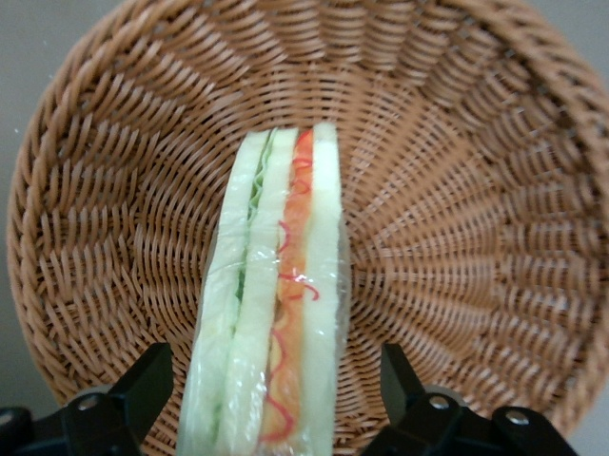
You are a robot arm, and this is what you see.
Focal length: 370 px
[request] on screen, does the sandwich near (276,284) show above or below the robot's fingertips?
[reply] above
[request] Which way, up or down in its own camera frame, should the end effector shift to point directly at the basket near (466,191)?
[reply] up
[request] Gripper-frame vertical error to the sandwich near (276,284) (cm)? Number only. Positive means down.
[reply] -4
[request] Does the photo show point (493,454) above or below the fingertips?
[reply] below
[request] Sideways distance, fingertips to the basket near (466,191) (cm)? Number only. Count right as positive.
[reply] +10
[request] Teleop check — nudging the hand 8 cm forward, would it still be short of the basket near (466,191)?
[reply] no
